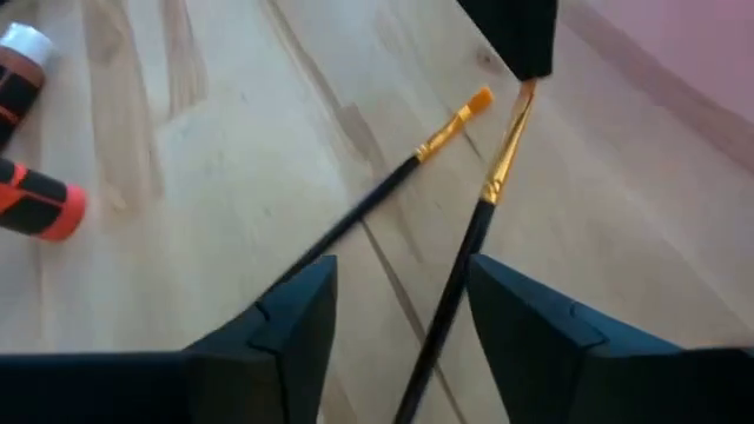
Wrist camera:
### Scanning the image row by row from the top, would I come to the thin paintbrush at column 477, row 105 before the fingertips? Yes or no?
yes

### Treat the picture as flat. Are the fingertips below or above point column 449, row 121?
below

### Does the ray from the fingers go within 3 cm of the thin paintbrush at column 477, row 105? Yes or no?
no

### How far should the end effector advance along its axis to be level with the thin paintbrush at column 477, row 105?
72 mm

